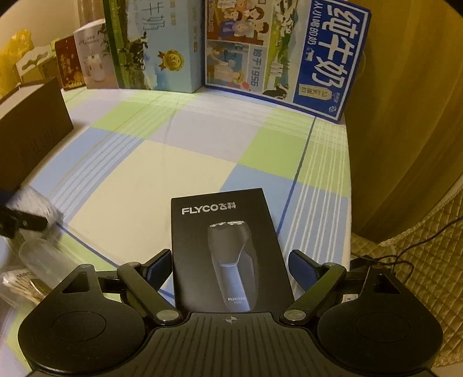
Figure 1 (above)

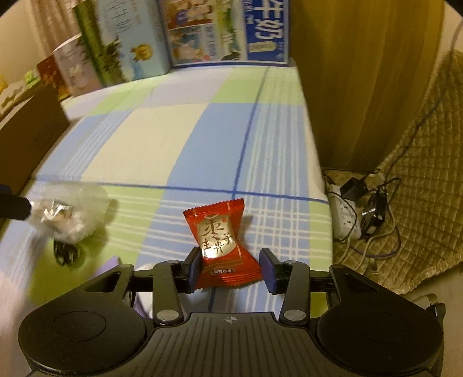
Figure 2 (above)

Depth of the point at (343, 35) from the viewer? 14.4 in
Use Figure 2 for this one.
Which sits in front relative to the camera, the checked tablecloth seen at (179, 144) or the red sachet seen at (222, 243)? the red sachet
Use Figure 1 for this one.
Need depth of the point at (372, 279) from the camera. 2.7 in
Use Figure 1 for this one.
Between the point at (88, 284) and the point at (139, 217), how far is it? 6.0 in
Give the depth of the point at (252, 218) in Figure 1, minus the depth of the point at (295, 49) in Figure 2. -11.4 in
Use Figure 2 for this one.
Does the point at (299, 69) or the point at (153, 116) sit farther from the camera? the point at (299, 69)
